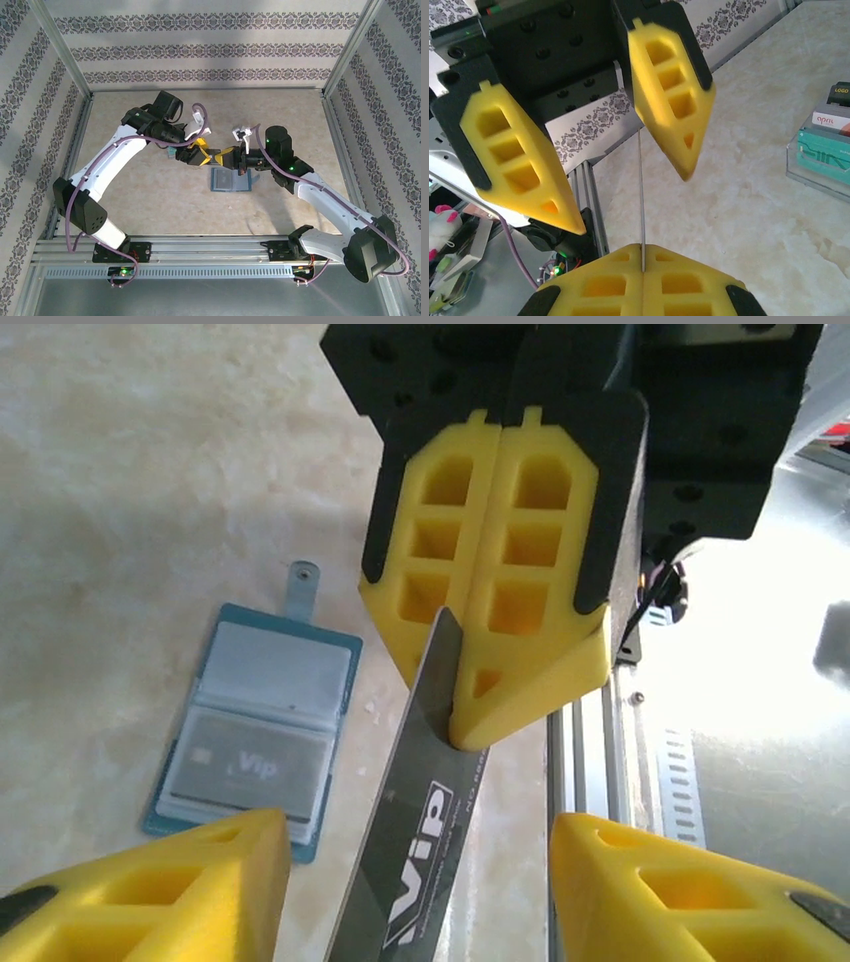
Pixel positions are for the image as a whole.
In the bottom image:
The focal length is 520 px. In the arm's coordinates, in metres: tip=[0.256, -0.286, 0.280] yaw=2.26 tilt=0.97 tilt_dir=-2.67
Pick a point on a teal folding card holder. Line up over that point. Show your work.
Teal folding card holder: at (279, 672)
Where the gripper would land: (421, 838)
Gap right in the picture ≈ -0.025 m
Gap up in the picture ≈ 0.139 m
Picture right, in the arm's axes = (cos(yaw), sin(yaw)) = (cos(2.26), sin(2.26)) = (-0.636, 0.772)
Picture up, in the arm's axes = (-sin(yaw), cos(yaw)) = (-0.772, -0.636)
Move = gap right × picture right + gap up × picture up = -0.025 × (-0.636, 0.772) + 0.139 × (-0.772, -0.636) = (-0.091, -0.108) m
Goal = tip + move = (0.256, -0.286) + (-0.091, -0.108) = (0.165, -0.394) m
Length of the move = √((-0.091)² + (-0.108)²) = 0.141 m
Lined up before the move (within 0.02 m)? 0.141 ≥ 0.02, so no
